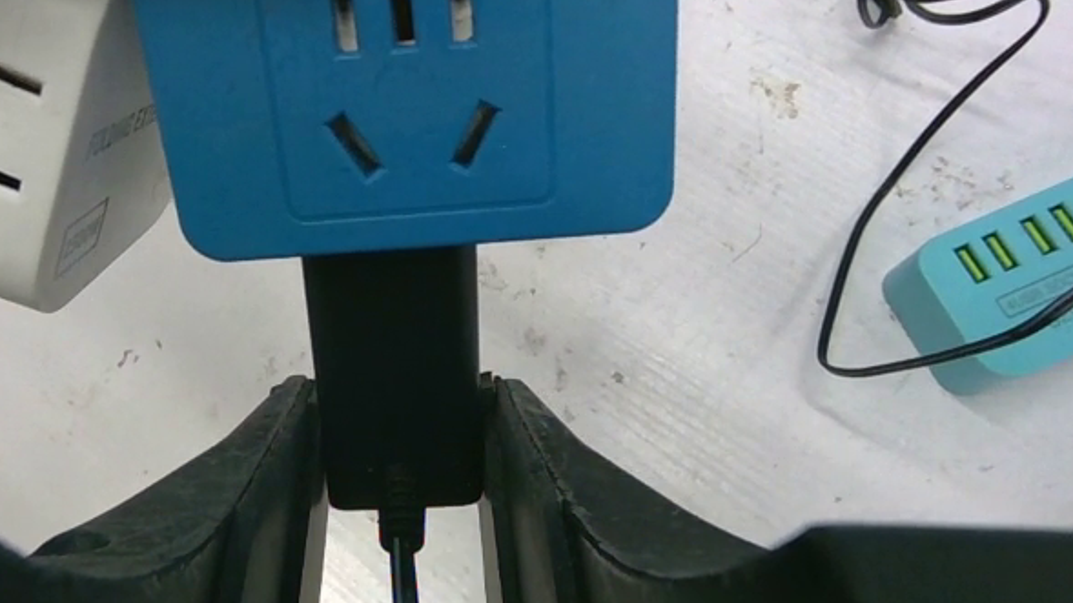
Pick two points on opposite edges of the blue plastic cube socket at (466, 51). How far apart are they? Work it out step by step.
Physical size ≈ 5.8 cm
Opposite edges: (150, 76), (675, 35)
Size in pixels = √((675 − 150)² + (76 − 35)²) = 527 px
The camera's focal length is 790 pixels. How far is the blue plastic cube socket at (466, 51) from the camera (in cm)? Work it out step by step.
Depth = focal length × physical size / size in pixels = 790 × 5.8 / 527 = 8.7 cm
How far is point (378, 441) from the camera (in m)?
0.127
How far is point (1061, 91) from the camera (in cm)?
28.4
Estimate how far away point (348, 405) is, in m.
0.125
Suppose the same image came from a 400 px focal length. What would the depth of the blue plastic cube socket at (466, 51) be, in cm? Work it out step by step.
Depth = focal length × physical size / size in pixels = 400 × 5.8 / 527 = 4.4 cm
